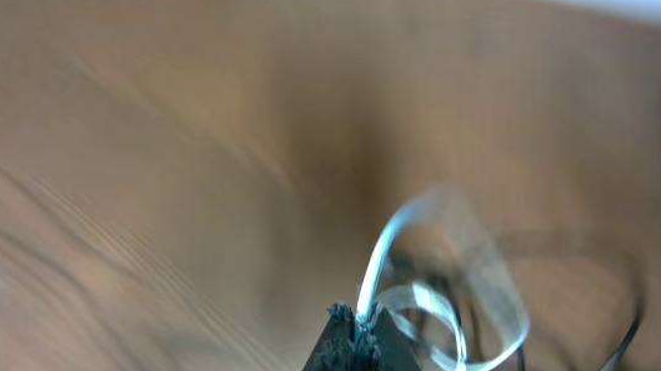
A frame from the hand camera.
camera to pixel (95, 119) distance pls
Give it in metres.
~0.594 metres
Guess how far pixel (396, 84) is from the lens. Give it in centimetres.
~47.0 centimetres
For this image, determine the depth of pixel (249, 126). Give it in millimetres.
~510 millimetres
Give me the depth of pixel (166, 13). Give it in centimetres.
~62.8 centimetres
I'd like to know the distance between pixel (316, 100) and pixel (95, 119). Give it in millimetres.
~333 millimetres
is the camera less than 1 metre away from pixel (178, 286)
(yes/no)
yes
